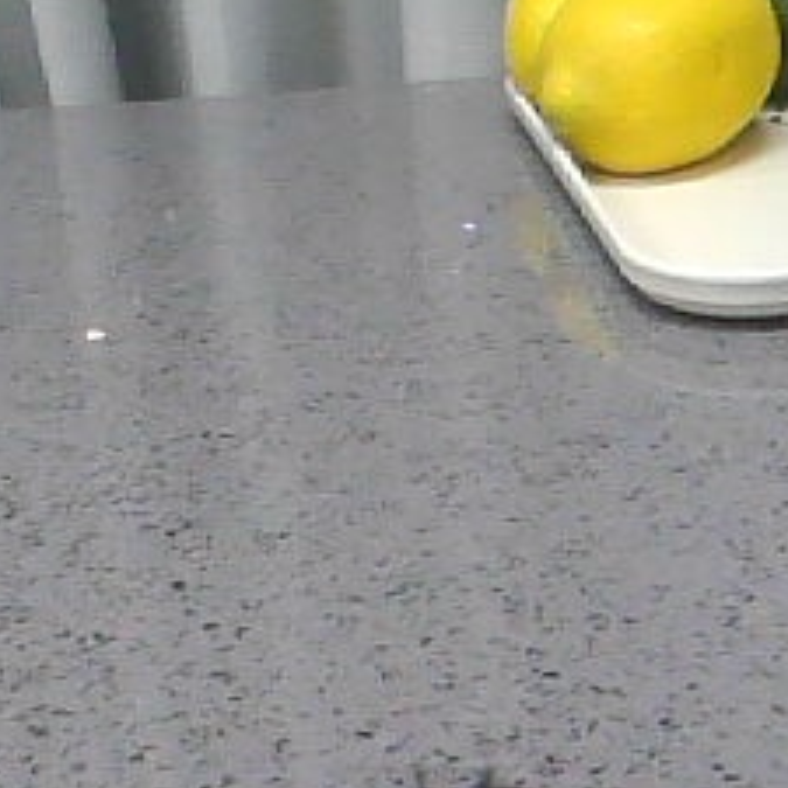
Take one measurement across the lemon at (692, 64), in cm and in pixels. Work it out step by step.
Actual span: about 7.5 cm
Edges: (541, 64), (779, 64)
Span in the image = 779 - 541 = 238 px
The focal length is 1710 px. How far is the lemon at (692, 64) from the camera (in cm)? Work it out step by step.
Distance from the camera = focal length * actual span / span in the image = 1710 * 7.5 / 238 = 53.9 cm
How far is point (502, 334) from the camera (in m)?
0.42
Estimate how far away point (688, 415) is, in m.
0.37
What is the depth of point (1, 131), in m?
0.65
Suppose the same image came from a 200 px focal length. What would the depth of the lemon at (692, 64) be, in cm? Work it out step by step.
Distance from the camera = focal length * actual span / span in the image = 200 * 7.5 / 238 = 6.3 cm
